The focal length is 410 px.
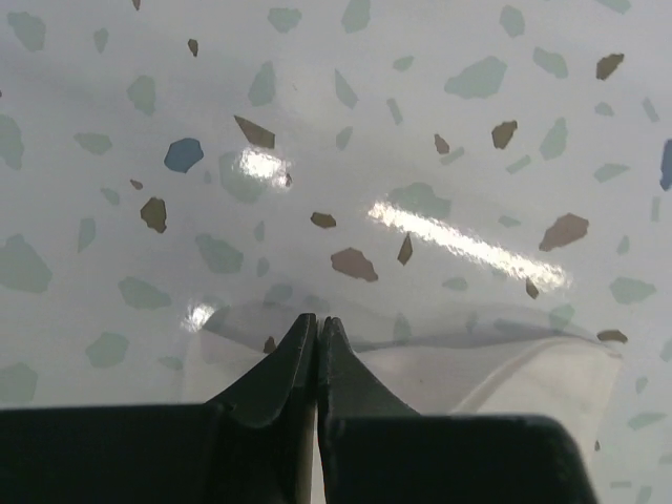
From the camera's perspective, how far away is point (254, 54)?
0.506 ft

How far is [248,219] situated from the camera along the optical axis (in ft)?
0.540

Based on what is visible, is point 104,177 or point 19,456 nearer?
point 19,456

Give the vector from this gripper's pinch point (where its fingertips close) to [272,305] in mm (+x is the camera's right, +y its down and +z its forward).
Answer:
(-21, -4, 23)

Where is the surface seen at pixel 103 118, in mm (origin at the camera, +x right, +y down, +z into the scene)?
(-92, -53, 156)

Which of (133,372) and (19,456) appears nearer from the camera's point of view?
(19,456)

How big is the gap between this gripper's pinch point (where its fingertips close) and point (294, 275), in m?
0.029

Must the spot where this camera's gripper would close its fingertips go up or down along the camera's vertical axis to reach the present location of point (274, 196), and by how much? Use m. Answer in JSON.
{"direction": "up", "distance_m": 0.048}

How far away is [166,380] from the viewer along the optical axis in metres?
0.174

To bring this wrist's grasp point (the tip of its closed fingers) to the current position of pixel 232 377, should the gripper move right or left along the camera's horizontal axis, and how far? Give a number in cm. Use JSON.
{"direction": "left", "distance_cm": 3.9}

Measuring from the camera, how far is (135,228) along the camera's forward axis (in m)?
0.163

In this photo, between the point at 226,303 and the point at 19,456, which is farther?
the point at 226,303

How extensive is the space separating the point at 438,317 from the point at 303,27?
0.127 m

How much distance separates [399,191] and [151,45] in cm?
10.9

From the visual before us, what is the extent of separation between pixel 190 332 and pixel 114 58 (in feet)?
0.362

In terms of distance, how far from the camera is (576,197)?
16.9 centimetres

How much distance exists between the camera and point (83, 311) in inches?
6.60

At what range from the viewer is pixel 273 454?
0.048 m

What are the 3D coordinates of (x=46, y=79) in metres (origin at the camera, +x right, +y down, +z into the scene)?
(-0.112, -0.066, 0.153)

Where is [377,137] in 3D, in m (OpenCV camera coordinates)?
(0.014, -0.047, 0.161)

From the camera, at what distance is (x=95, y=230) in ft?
0.533

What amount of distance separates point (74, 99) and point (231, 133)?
6.1 centimetres

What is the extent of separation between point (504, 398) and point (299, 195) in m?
0.125

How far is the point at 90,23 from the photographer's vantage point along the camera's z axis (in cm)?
15.0

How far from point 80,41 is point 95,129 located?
0.104 feet
